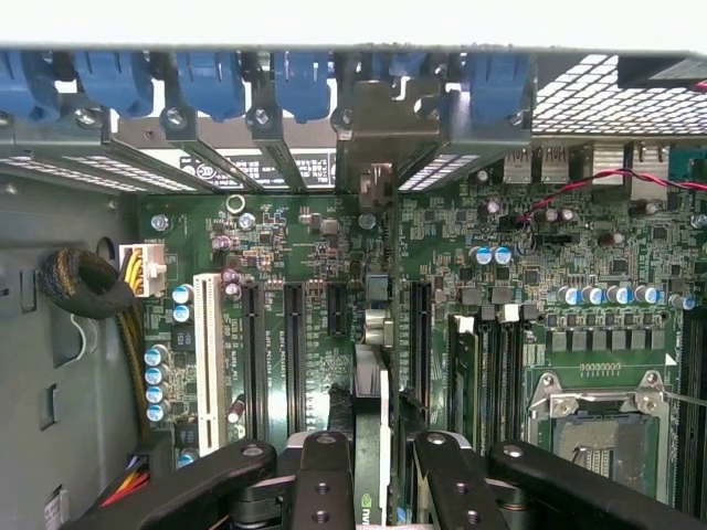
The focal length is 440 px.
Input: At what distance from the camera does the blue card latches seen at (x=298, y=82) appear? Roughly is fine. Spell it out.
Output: ninety millimetres
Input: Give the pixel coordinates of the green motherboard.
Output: (x=531, y=275)
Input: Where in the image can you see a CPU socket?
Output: (x=597, y=431)
